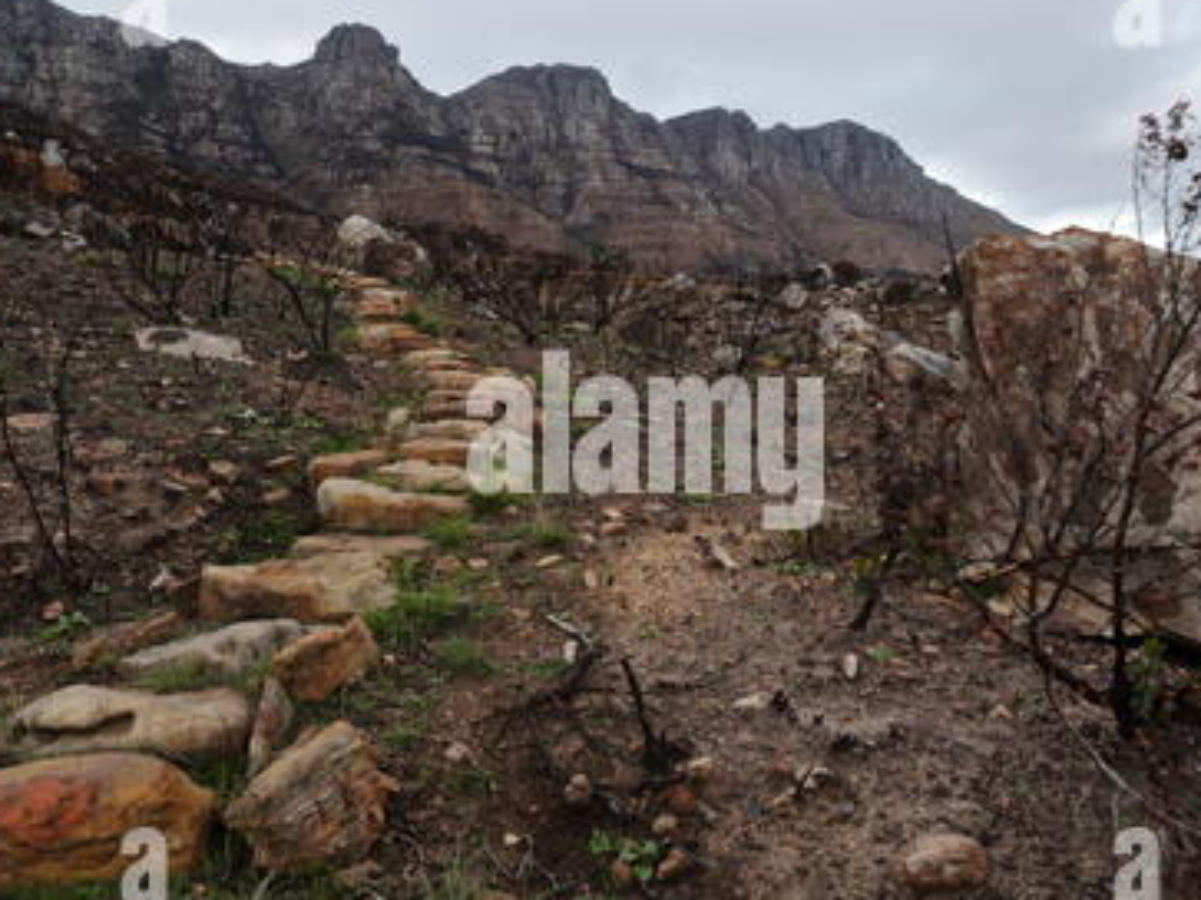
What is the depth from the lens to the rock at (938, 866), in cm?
194.3
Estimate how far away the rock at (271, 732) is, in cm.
241.6
